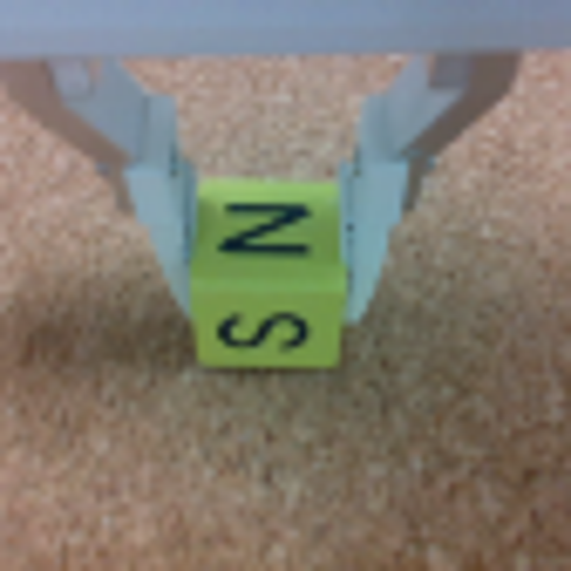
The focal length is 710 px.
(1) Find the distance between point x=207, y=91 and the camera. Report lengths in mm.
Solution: I'd estimate 264 mm.
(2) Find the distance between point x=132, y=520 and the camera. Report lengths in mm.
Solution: 178 mm from the camera.
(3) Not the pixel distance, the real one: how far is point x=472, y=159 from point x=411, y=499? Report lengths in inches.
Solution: I'd say 5.0 in.
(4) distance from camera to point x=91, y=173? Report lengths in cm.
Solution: I'd say 24.6 cm.
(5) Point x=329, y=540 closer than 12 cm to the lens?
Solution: no
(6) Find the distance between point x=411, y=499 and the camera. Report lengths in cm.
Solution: Roughly 18.3 cm.
